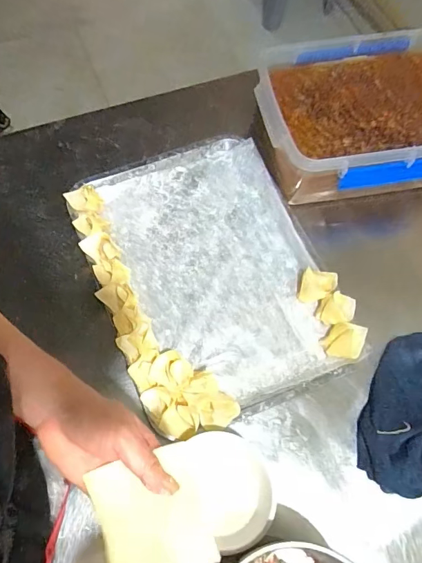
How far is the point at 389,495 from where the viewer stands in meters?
0.467

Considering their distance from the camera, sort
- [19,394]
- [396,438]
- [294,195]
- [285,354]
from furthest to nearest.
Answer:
[294,195] > [285,354] > [396,438] > [19,394]

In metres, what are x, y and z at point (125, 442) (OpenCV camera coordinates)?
(-0.066, 0.122, 0.295)

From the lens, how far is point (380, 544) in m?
0.445

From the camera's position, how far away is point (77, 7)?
63.87 inches

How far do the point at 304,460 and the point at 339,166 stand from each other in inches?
13.73

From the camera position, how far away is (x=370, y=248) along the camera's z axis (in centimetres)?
66.1

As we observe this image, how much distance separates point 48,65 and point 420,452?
1.800 metres

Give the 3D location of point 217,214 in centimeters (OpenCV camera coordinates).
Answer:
(0.2, -9.4, 60.3)

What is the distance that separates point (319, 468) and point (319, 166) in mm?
355

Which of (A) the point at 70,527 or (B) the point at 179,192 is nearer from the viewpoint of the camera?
(A) the point at 70,527

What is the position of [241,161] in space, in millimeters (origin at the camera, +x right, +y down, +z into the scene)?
(37, -172, 628)

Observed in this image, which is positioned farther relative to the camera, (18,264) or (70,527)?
(18,264)

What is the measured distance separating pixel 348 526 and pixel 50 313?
0.434 metres

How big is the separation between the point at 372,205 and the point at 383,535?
0.424 metres

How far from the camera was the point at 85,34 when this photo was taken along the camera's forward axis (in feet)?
5.425

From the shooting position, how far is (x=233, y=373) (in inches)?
20.03

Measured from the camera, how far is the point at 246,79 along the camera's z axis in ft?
2.268

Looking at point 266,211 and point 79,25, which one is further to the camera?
point 79,25

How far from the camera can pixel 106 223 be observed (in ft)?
1.862

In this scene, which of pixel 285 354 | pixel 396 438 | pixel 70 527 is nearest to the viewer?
pixel 70 527

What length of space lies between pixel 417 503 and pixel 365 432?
86 mm

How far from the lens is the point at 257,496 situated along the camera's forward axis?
1.377 feet
